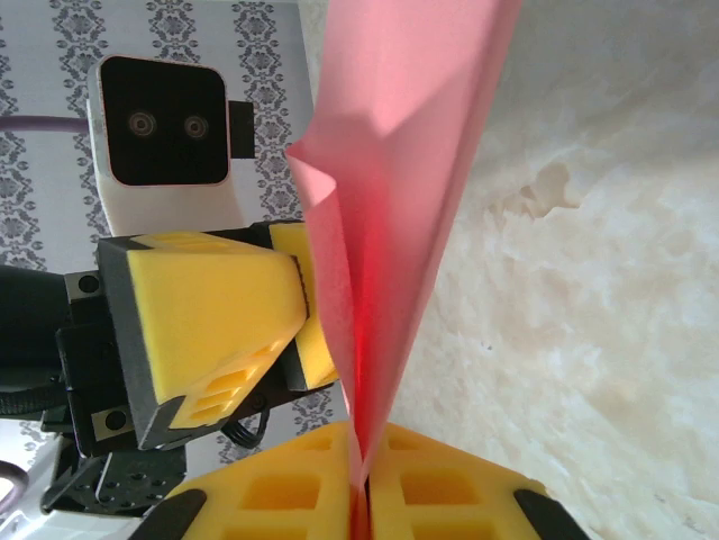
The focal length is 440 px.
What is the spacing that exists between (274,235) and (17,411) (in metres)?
0.166

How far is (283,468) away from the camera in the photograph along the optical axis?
7.1cm

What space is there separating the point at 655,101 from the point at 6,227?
800 mm

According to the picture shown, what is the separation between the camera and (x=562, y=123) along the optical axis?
225 millimetres

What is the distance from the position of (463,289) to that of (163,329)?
28.6 centimetres

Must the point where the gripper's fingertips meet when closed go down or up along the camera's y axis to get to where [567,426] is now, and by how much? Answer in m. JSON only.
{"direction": "down", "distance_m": 0.054}

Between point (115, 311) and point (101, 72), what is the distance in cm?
8.1

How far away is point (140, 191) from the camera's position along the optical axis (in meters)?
0.156

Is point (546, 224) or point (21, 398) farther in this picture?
point (546, 224)

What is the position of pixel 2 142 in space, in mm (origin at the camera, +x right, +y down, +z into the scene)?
(-529, -196, 648)

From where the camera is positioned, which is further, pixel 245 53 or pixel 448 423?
pixel 245 53

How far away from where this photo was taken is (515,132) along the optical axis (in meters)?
0.261

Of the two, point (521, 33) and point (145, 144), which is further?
point (521, 33)

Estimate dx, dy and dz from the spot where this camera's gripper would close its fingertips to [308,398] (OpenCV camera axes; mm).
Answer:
(-91, 182, 682)

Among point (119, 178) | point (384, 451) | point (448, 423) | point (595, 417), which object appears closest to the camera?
point (384, 451)

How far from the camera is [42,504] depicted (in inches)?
9.63

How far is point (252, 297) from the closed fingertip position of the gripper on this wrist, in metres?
0.039

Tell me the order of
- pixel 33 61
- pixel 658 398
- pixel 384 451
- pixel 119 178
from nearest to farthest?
1. pixel 384 451
2. pixel 119 178
3. pixel 658 398
4. pixel 33 61

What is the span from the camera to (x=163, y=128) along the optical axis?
156 mm

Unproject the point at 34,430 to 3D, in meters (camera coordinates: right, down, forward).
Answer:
(-0.469, 0.224, 0.630)

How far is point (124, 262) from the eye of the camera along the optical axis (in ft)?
0.326

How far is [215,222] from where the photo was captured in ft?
0.573

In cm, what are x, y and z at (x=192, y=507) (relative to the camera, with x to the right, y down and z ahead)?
(-2.3, 3.2, 6.0)

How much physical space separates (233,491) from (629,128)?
207 mm

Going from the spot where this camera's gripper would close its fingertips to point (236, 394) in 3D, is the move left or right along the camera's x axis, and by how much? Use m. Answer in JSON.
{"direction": "left", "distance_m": 0.033}

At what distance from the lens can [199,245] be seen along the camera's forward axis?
108 mm

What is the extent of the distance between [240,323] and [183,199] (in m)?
0.091
